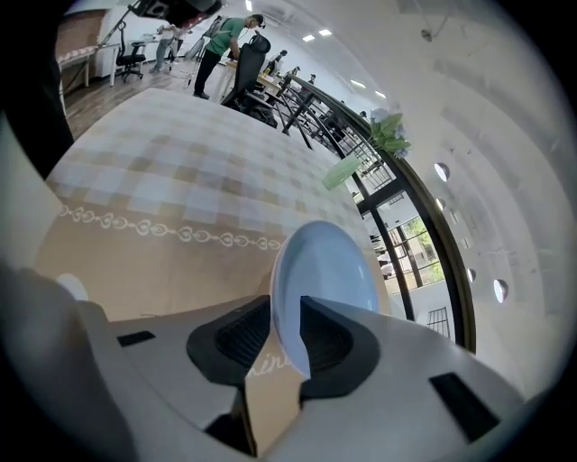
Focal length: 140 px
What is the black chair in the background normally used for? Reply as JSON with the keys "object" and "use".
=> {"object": "black chair", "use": "sitting on, usually at a desk"}
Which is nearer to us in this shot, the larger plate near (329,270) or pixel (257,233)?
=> The nearer one is pixel (257,233).
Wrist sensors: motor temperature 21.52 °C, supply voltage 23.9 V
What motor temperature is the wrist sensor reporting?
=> The motor temperature is 21.52 °C.
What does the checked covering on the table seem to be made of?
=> Fabric or soft plastic sheeting
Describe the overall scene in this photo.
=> A gripper is at a white plate on a table covered with a beige and white checked cloth. A green vase with flowers stands near the far side of the table, next to a dark-framed window or glass partition. In the background is a bright room with office chairs, desks and a few people, one wearing a green top.
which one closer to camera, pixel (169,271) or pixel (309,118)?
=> Pixel (169,271) is nearer the lens.
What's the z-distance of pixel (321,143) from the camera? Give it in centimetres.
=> Somewhere near 340.3 cm.
